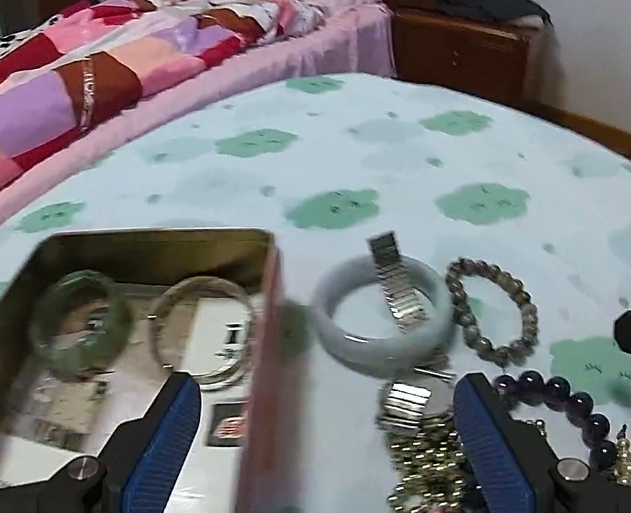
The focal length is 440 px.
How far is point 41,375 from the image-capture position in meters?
0.204

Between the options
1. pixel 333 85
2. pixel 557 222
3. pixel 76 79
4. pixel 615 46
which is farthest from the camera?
pixel 615 46

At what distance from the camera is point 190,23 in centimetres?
111.0

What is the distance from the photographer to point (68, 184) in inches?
14.06

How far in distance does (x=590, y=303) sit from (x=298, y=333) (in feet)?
0.554

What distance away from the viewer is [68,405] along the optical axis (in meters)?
0.191

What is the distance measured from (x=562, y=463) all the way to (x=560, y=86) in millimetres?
1953

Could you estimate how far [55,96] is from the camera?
2.514 ft

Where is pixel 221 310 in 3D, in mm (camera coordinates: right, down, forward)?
(-52, 30, 240)

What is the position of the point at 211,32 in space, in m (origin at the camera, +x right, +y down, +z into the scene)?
(-0.298, -0.634, 1.114)

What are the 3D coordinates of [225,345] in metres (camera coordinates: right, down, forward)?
(-0.046, 0.046, 0.221)

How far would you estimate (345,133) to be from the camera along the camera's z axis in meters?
0.380

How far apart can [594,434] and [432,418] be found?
7.9 cm

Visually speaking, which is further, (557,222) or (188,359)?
(557,222)

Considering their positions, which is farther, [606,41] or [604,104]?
[604,104]

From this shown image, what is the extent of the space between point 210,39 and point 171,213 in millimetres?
986

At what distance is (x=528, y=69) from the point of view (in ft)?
4.356

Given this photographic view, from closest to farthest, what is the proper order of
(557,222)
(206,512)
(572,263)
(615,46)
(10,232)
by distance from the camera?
(206,512) → (572,263) → (557,222) → (10,232) → (615,46)

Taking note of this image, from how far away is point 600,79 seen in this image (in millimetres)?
1440

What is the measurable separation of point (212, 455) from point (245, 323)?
0.077 meters

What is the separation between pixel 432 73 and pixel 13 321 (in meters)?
1.623

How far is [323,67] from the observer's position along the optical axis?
127.1 centimetres
